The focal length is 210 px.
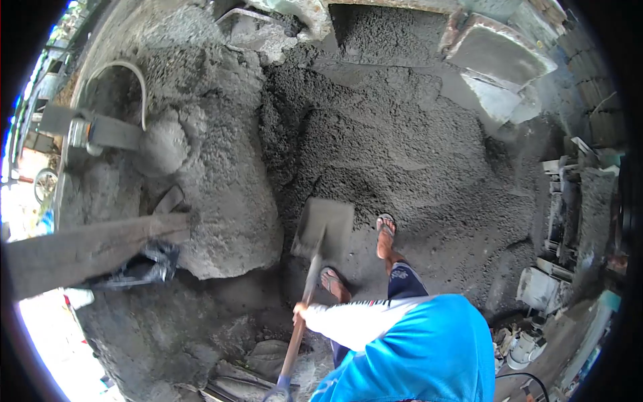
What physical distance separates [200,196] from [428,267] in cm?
131.3

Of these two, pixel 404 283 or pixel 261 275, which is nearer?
pixel 404 283

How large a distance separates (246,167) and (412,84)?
0.753 metres

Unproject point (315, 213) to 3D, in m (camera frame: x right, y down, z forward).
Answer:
(-0.018, 0.047, 0.931)

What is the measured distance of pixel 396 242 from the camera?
1.179m

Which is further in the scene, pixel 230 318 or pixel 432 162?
pixel 230 318

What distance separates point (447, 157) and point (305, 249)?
83.0 centimetres

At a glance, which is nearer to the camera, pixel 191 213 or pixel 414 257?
pixel 191 213

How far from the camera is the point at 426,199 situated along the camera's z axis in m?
0.998

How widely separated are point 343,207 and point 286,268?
2.016 feet

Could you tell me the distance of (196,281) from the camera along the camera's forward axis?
97.0cm

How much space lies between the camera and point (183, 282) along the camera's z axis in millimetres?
868

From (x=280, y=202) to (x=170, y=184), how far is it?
55.0 cm

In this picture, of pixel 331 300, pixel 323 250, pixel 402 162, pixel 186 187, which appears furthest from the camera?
pixel 331 300

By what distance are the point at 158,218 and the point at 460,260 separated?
1.602 m

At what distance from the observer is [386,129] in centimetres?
87.1

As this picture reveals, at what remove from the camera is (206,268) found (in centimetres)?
66.8

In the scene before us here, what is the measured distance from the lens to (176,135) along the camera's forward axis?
1.694 feet

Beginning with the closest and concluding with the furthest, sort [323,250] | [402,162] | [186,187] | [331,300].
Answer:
[186,187], [323,250], [402,162], [331,300]

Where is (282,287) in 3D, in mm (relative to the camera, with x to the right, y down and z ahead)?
(-239, 549, 1247)

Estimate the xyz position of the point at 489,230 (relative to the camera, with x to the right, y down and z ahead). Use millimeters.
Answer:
(1159, 185, 1037)

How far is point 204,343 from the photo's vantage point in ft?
2.736

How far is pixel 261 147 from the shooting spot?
2.741 ft
